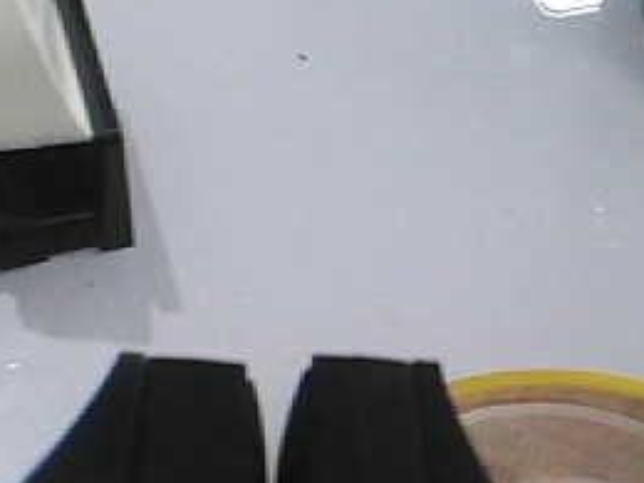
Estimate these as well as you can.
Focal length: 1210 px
Depth to the spot at pixel [38, 352], please.
About 532mm.

Depth to the spot at pixel [407, 211], please.
About 594mm.

Depth to the spot at pixel [585, 333], please.
About 560mm.

Depth to the spot at pixel [268, 330], please.
About 547mm.

Depth to the spot at pixel [16, 159], please.
About 551mm.

Depth to the spot at pixel [110, 43], please.
About 645mm.

From the camera, how far is the spot at pixel [402, 452]?
Depth: 99mm.

